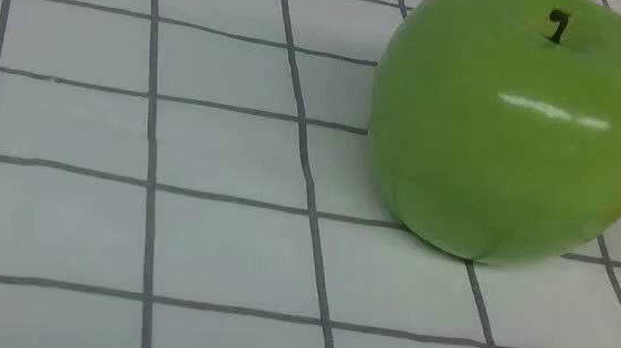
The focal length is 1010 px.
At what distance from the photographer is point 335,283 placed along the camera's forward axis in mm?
267

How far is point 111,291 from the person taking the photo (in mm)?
238

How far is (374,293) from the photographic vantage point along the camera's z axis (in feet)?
0.883

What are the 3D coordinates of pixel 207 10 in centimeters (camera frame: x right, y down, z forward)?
(-3.4, -5.4, 33.7)

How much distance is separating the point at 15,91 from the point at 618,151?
6.25 inches

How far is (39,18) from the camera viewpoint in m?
0.304

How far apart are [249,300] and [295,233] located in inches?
1.18

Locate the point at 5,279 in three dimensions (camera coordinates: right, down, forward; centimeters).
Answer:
(-7.1, 2.4, 23.0)

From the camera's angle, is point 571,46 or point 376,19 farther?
point 376,19

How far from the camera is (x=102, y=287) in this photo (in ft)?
0.781

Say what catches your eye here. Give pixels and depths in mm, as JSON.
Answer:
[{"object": "green apple", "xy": [517, 114], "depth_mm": 250}]

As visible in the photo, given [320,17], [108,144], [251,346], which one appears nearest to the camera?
[251,346]

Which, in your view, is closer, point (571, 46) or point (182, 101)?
point (571, 46)

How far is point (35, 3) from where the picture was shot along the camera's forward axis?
0.307 m

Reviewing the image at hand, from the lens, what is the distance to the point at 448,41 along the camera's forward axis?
0.258 meters

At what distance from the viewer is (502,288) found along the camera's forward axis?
28.9 centimetres

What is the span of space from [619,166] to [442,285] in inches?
2.18

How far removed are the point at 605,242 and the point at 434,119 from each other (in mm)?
94
